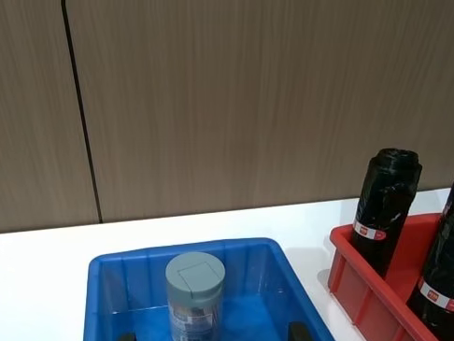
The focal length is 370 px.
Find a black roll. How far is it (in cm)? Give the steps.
Pixel: (392, 177)
Edges: (358, 203), (406, 216)
Size in the image = √((406 − 358)² + (216 − 203)²) = 50 px
Actual size ≈ 4.2 cm
Depth = focal length × actual size ÷ size in the image = 370 × 4.2 ÷ 50 = 31.1 cm
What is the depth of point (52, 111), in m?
0.425
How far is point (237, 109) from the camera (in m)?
0.467
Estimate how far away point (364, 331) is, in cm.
34.9
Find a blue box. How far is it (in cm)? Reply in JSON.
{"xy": [265, 298], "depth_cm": 37.5}
